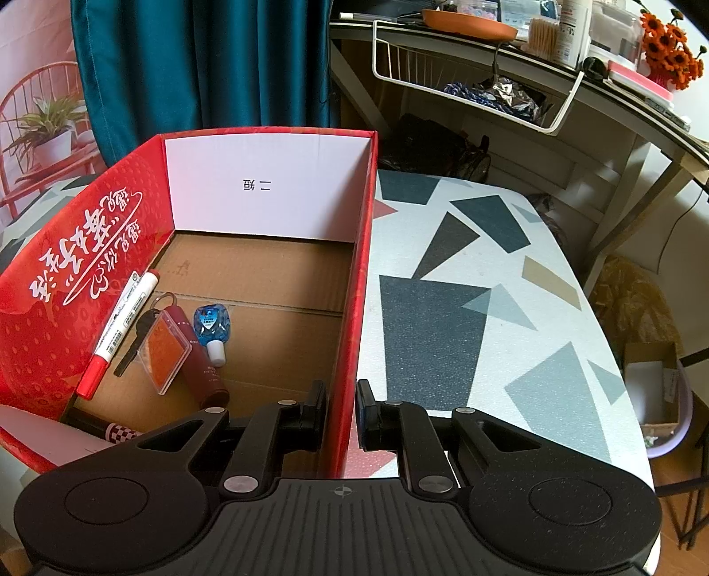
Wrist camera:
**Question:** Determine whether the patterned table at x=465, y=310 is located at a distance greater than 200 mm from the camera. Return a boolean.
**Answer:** True

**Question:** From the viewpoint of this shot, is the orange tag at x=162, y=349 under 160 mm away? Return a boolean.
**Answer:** False

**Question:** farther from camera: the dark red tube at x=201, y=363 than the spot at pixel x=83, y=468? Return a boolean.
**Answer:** True

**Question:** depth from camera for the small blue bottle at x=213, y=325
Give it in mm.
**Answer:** Approx. 251 mm

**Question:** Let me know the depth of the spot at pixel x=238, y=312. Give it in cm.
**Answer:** Approx. 28.0 cm

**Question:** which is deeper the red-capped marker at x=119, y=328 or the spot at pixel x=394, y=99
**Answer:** The spot at pixel x=394, y=99

